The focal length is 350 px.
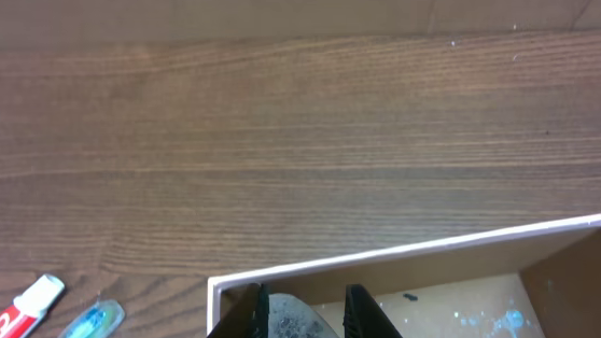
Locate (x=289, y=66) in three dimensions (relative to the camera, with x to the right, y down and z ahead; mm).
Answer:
(-11, -104, 358)

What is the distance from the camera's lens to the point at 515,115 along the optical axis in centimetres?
30.3

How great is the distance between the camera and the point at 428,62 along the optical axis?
1.126 feet

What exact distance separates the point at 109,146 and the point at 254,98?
142mm

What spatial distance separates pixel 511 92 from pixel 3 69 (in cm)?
53.2

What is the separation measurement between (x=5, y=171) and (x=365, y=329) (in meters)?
0.379

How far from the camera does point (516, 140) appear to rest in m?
0.290

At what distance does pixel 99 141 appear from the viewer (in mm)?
328

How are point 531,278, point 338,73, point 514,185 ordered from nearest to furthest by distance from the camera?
point 531,278 → point 514,185 → point 338,73

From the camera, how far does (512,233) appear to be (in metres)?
0.152

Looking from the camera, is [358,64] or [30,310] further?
[358,64]

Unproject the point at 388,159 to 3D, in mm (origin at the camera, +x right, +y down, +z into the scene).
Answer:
(73, -8, 292)

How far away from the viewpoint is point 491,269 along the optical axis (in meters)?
0.213

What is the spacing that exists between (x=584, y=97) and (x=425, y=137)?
0.149 meters

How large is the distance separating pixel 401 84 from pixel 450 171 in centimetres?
10.1

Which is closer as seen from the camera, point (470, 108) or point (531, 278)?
point (531, 278)

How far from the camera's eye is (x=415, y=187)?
0.906 ft

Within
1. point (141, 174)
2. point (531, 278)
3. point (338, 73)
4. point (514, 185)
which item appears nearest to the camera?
point (531, 278)

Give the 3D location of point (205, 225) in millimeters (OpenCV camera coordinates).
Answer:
(-75, 45, 275)

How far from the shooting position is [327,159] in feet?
0.973

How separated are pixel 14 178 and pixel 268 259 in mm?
248

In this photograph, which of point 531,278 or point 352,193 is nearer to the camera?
point 531,278

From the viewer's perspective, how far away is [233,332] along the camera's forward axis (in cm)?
6.6
